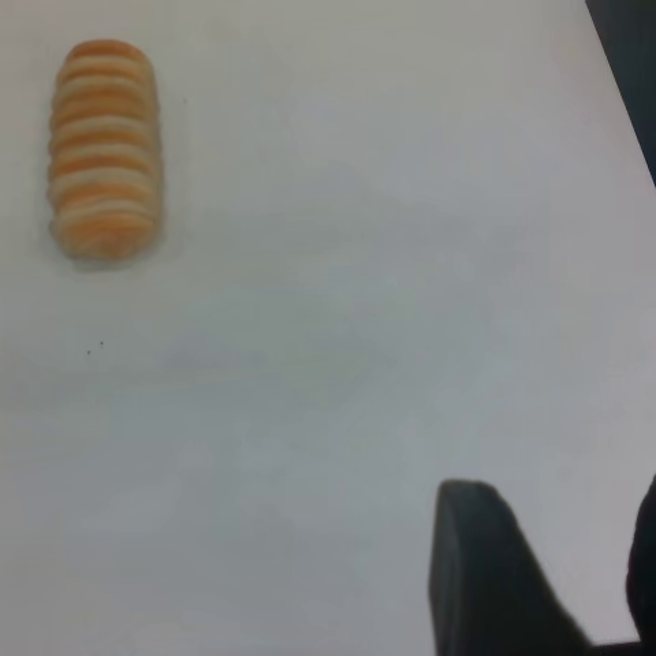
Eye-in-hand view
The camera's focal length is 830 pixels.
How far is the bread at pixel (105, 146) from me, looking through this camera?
The bread at pixel (105, 146) sits about 467 millimetres away.
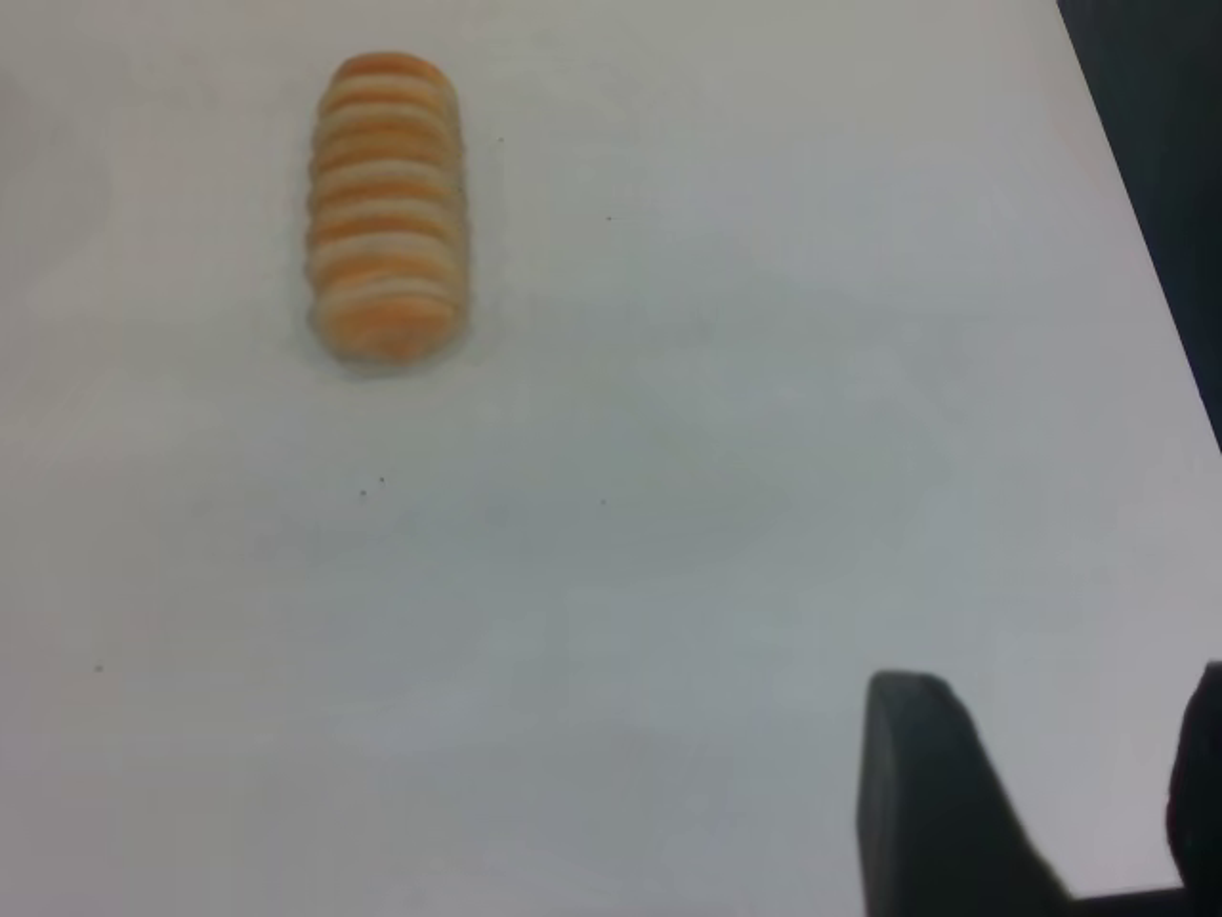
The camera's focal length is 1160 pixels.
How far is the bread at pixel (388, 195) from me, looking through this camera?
The bread at pixel (388, 195) sits about 465 millimetres away.
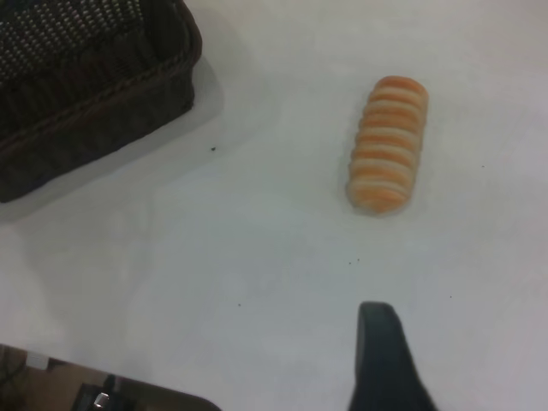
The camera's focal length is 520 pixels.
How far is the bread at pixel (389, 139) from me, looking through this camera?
The bread at pixel (389, 139) sits about 492 millimetres away.
